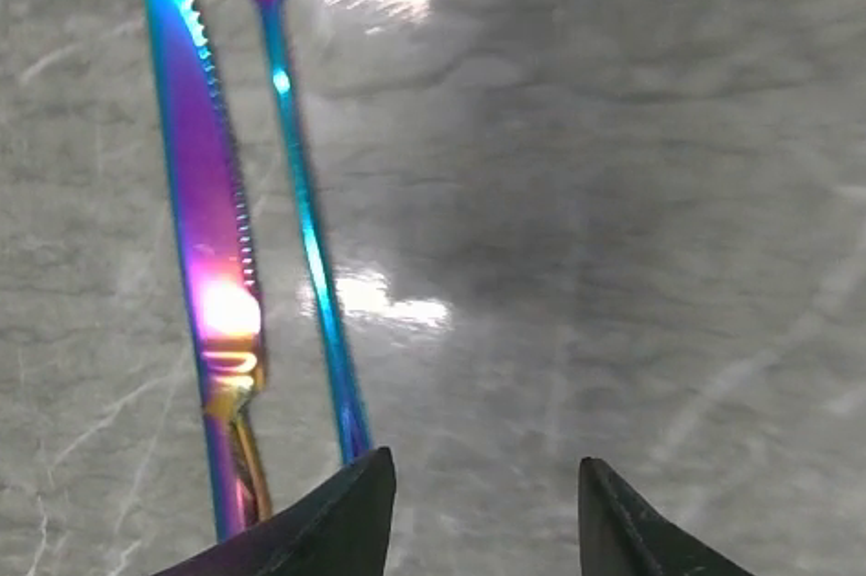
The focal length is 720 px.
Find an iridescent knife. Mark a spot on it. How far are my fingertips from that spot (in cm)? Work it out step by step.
Where the fingertips would meet: at (484, 466), depth ~ 14.9 cm
Iridescent knife: at (208, 197), depth ~ 19.1 cm
Ahead = object depth - fingertip depth = 19.1 - 14.9 = 4.2 cm
Right of the fingertips ~ -7.6 cm
Down from the fingertips ~ -6.7 cm
Straight-line distance = sqrt(ahead**2 + right**2 + down**2) = sqrt(4.2**2 + (-7.6)**2 + (-6.7)**2) = 11.0 cm
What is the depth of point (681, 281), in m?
0.21
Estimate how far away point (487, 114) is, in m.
0.18
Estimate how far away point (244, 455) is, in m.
0.23
